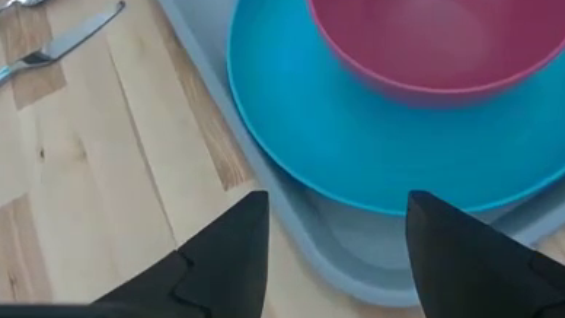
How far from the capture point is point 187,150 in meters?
0.347

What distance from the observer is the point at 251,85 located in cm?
32.6

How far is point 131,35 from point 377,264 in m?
0.267

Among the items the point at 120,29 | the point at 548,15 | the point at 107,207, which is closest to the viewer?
the point at 548,15

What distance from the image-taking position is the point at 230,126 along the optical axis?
329 mm

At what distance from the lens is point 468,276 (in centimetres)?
7.7

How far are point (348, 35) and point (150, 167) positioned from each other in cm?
17.0

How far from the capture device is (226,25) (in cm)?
37.2

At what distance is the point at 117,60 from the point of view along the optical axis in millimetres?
386

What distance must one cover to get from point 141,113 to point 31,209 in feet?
0.352

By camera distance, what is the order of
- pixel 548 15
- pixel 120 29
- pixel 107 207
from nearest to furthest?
pixel 548 15
pixel 107 207
pixel 120 29

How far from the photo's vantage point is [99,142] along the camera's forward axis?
364mm

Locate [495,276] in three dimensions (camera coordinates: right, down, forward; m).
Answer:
(0.031, 0.017, 0.069)

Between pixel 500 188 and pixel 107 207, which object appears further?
pixel 107 207

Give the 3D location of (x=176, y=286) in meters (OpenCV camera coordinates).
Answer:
(-0.014, 0.017, 0.064)

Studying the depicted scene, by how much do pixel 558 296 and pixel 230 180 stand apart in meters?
0.282

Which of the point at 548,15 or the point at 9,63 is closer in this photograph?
the point at 548,15

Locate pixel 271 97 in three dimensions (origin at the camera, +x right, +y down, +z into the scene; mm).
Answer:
(-8, -43, 327)

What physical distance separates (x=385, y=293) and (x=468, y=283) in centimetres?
21.0

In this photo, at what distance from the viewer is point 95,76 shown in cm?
38.5

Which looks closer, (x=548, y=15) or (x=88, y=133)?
(x=548, y=15)

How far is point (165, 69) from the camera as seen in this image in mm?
374

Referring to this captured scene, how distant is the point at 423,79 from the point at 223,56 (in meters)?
0.149
